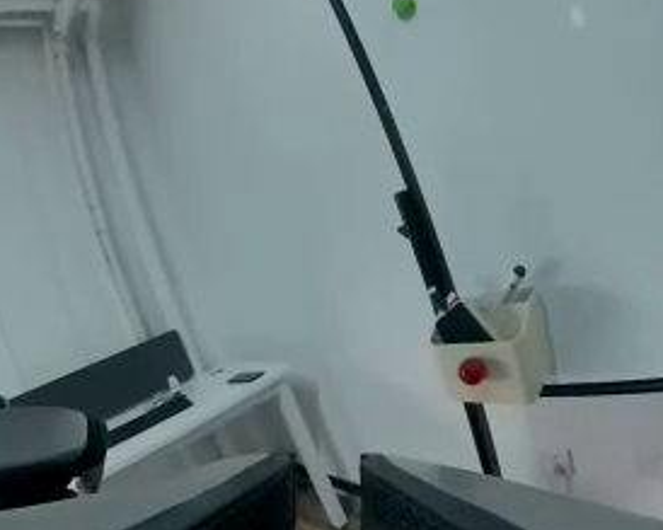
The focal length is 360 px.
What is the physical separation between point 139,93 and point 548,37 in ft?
6.71

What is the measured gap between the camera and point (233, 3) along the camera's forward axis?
1.14 m

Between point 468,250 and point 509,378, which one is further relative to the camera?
point 468,250

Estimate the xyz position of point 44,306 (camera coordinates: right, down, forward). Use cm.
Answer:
(-123.0, 16.9, 133.1)

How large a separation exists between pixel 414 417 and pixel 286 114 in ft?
3.46

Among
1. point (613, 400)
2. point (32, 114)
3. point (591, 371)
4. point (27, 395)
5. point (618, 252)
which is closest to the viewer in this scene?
point (618, 252)

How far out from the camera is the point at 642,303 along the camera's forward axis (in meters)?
0.32

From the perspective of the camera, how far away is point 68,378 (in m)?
1.26

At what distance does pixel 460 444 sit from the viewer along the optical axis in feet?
3.31

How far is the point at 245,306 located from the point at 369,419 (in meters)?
0.73

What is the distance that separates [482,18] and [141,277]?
1694 mm

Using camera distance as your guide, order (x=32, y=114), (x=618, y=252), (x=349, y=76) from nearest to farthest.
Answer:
(x=618, y=252) → (x=349, y=76) → (x=32, y=114)

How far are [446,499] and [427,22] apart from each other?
49.0cm

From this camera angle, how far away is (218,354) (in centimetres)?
176.7

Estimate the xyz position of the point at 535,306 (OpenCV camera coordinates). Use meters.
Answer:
(0.235, 0.047, 0.386)

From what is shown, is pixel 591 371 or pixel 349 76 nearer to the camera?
pixel 591 371

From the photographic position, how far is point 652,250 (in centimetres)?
30.5

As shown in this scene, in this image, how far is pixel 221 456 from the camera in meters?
1.63

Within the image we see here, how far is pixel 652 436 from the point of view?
61.3 centimetres

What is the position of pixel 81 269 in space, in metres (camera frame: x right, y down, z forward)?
(-1.120, 0.016, 1.454)

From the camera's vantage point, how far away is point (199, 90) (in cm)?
141.8

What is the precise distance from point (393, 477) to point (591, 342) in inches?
16.29

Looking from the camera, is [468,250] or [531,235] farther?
[468,250]
